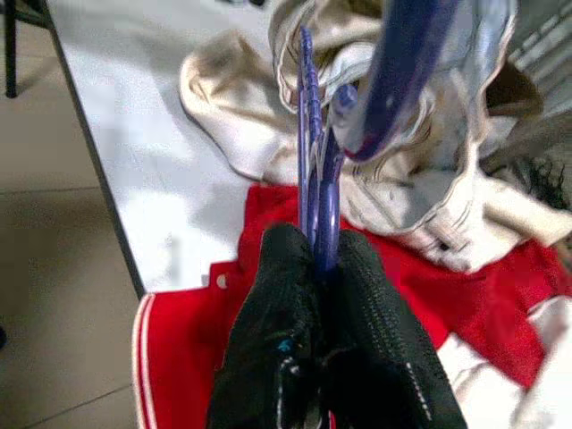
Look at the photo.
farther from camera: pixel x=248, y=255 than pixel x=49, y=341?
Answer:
No.
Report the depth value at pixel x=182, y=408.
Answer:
0.199 meters.
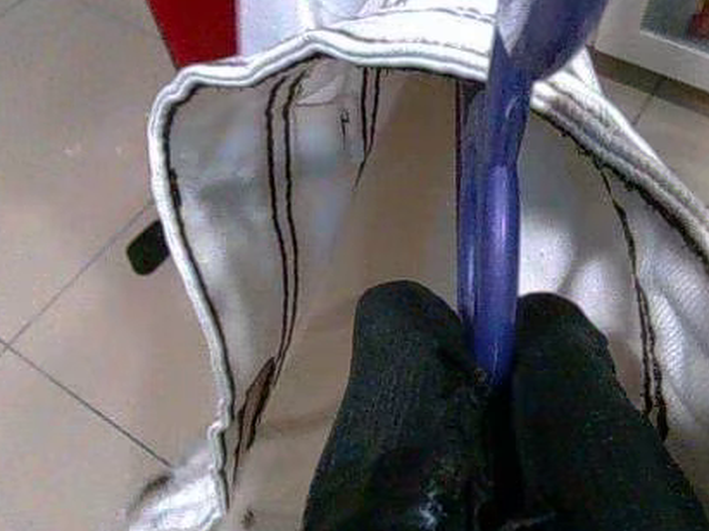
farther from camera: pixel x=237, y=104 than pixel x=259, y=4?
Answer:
No.
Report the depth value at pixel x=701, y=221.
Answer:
0.078 meters.
